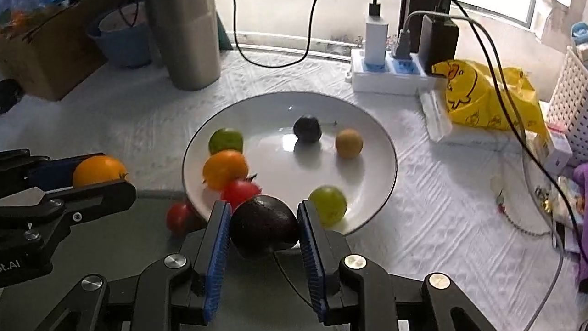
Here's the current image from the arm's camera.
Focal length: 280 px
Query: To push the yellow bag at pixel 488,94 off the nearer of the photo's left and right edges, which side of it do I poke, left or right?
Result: left
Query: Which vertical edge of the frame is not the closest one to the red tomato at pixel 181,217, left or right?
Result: right
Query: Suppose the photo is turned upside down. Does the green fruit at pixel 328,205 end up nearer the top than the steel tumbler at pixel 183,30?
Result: yes
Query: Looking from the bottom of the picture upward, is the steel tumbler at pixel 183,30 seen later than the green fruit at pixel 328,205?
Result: yes
